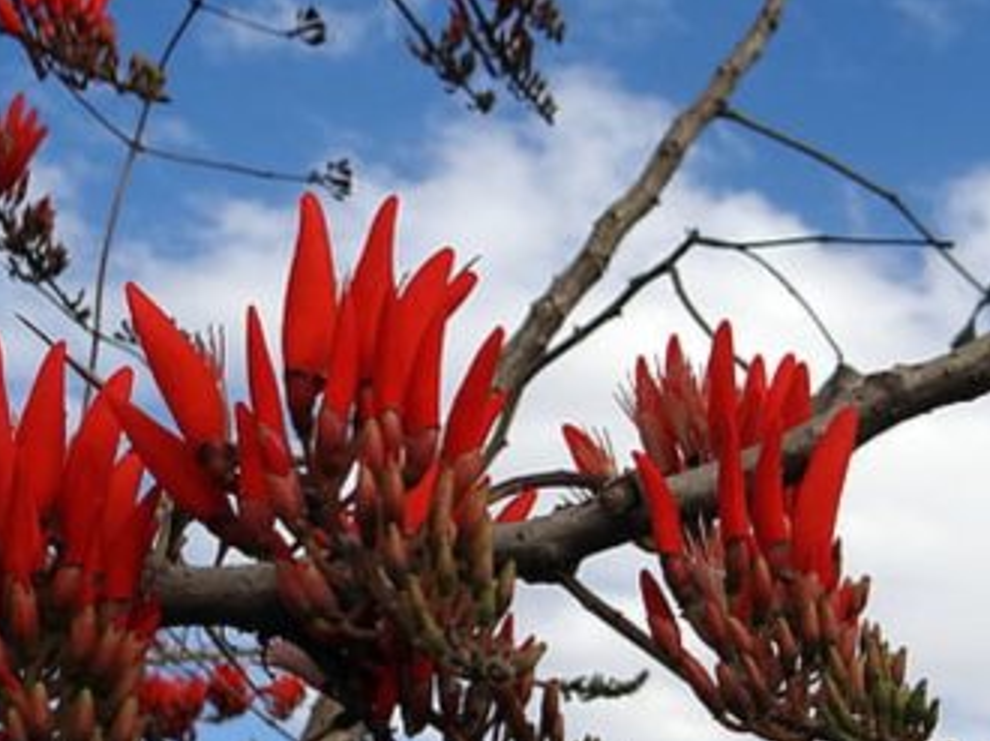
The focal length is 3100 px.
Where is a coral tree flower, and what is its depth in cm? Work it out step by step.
Location: (751, 544)
Edge pixels: (715, 334), (799, 727)
Size in the image = sqrt((799 - 715)^2 + (727 - 334)^2) = 402 px
Physical size ≈ 11.0 cm
Distance = focal length * physical size / size in the image = 3100 * 11.0 / 402 = 84.8 cm
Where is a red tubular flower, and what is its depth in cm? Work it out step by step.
Location: (307, 313)
Edge pixels: (301, 436), (316, 196)
Size in the image = sqrt((316 - 301)^2 + (436 - 196)^2) = 240 px
Physical size ≈ 6.4 cm
Distance = focal length * physical size / size in the image = 3100 * 6.4 / 240 = 82.7 cm
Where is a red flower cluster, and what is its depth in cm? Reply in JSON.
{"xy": [19, 604], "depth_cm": 79.4}
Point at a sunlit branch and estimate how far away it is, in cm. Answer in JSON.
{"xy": [691, 115], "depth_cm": 171.4}
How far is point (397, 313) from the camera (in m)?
0.817
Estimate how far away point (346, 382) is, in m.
0.809
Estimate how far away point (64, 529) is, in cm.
81.2
